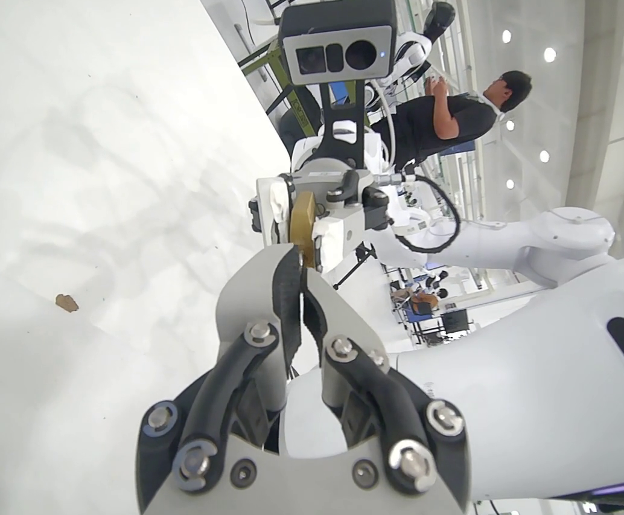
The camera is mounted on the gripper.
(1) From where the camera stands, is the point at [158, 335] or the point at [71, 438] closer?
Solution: The nearer to the camera, of the point at [158, 335] and the point at [71, 438], is the point at [71, 438].
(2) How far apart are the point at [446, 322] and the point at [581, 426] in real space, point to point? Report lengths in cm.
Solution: Going straight from the point at [446, 322] to the point at [581, 426] covers 510 cm.
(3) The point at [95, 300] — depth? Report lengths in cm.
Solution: The picture puts the point at [95, 300] at a depth of 20 cm.
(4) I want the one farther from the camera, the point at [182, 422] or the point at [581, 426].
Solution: Between the point at [182, 422] and the point at [581, 426], the greater distance from the camera belongs to the point at [581, 426].
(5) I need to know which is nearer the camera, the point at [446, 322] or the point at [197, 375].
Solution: Comparing how far the point at [446, 322] and the point at [197, 375] are from the camera, the nearer is the point at [197, 375].
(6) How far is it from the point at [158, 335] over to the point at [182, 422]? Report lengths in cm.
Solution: In the real scene, the point at [158, 335] and the point at [182, 422] are separated by 19 cm, point to point.
